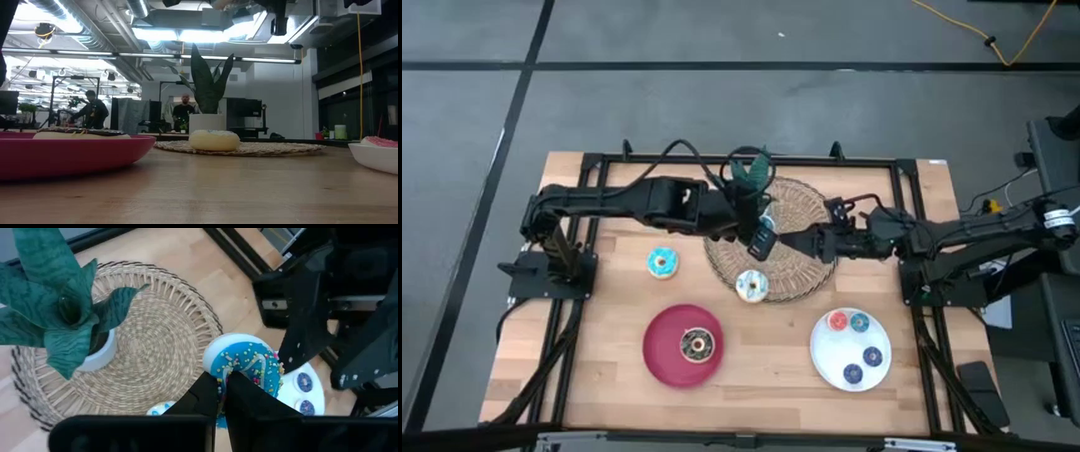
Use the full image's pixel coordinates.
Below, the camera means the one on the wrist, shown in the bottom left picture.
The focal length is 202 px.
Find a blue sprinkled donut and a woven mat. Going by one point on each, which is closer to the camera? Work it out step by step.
Blue sprinkled donut: at (245, 362), depth ~ 9.2 cm
Woven mat: at (155, 346), depth ~ 40.2 cm
Comparison: 9.2 < 40.2
Closer: blue sprinkled donut
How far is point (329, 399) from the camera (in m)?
0.510
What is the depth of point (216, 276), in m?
0.522
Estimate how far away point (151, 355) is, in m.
0.394
